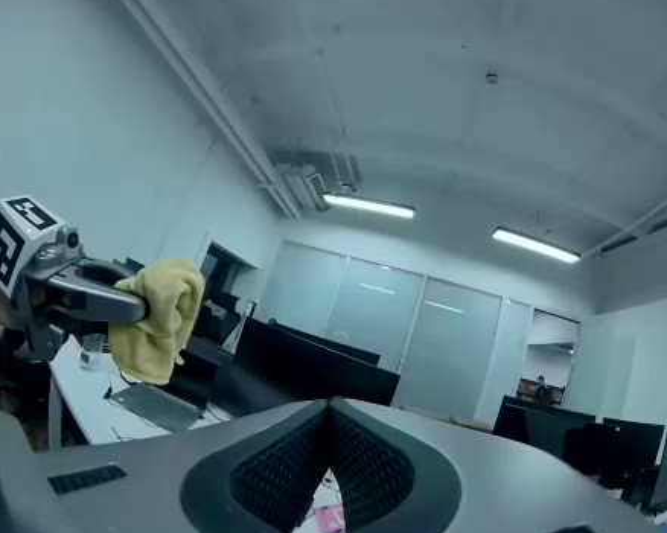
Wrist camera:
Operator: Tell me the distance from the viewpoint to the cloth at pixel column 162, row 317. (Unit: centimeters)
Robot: Approximately 19.5 cm.
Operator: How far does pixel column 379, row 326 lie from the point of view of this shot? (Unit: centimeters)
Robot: Estimated at 309.4 cm.
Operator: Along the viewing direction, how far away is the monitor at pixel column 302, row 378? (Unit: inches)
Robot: Approximately 29.2 in.
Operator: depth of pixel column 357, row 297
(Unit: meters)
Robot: Around 3.296 m.
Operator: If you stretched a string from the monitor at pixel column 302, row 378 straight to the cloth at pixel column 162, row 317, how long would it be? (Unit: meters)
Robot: approx 0.645 m
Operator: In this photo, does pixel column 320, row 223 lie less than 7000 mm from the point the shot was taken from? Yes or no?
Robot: Yes
